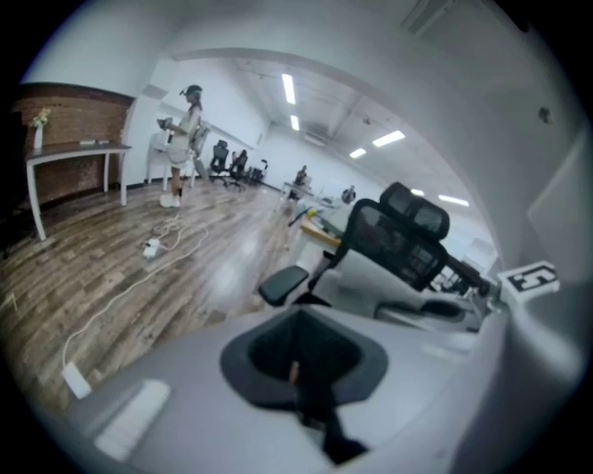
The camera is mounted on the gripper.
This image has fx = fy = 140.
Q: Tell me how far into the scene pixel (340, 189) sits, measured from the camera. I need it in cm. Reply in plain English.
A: Its depth is about 592.2 cm.
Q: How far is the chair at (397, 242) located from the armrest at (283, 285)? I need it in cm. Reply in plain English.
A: About 53.3 cm apart.
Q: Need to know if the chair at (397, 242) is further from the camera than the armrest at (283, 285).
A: yes
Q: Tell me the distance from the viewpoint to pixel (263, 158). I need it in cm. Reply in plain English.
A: Its depth is about 578.5 cm.
